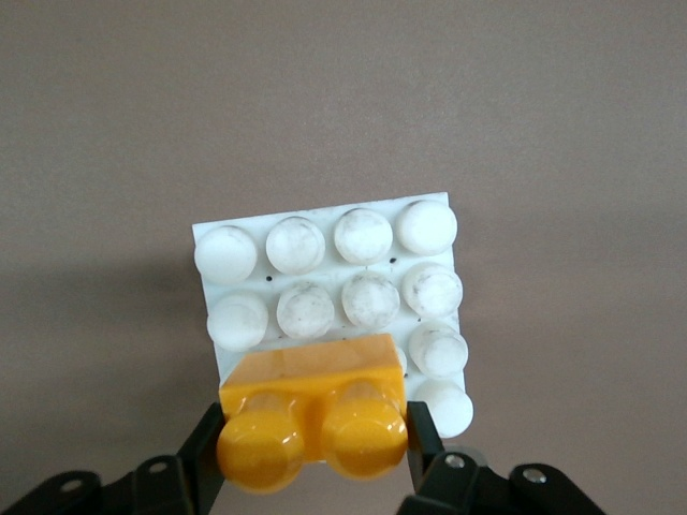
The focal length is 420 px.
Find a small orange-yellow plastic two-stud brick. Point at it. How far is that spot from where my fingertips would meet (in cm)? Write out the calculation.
Where the fingertips would meet: pixel (320, 419), depth ≈ 16.4 cm
Small orange-yellow plastic two-stud brick: pixel (323, 401), depth ≈ 13.7 cm
Ahead = object depth - fingertip depth = 13.7 - 16.4 = -2.7 cm
Right of the fingertips ≈ 0.3 cm
Down from the fingertips ≈ -1.6 cm
Straight-line distance = sqrt(ahead^2 + right^2 + down^2) = sqrt((-2.7)^2 + 0.3^2 + (-1.6)^2) = 3.2 cm
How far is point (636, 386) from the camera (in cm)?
24.9
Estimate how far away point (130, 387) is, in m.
0.211
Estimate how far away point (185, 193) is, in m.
0.202
